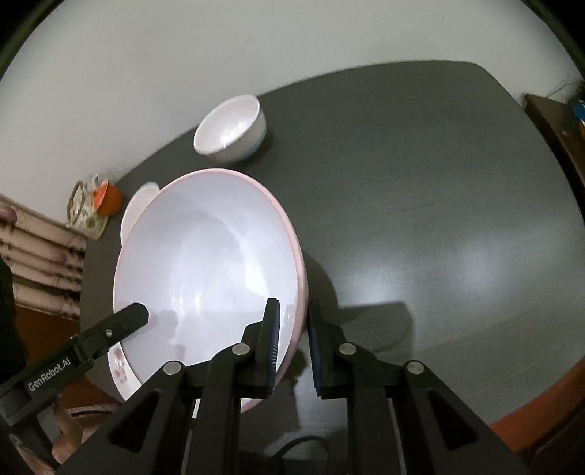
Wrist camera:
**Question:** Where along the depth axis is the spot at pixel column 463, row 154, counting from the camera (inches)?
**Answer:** Estimated at 8.0 in.

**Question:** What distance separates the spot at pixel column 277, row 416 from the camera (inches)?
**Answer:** 7.9 in, roughly.

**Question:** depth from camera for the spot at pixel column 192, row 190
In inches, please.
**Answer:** Roughly 5.8 in from the viewpoint.

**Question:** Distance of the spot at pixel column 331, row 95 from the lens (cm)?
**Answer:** The depth is 29.8 cm.

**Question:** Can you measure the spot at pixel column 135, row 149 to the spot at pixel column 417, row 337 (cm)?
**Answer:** Best guess: 64.2 cm.

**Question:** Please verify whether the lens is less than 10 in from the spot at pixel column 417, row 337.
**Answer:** yep

